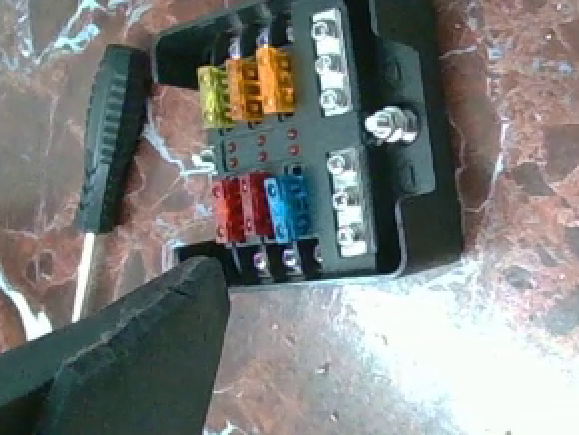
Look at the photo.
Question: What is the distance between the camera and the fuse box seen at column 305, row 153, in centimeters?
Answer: 23.3 cm.

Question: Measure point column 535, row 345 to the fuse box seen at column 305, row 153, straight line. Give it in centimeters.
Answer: 8.6 cm.

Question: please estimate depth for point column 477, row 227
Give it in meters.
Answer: 0.224 m.

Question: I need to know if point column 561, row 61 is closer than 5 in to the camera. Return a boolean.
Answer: False

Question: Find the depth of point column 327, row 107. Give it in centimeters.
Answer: 22.3 cm.

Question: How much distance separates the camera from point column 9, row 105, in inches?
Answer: 14.9 in.

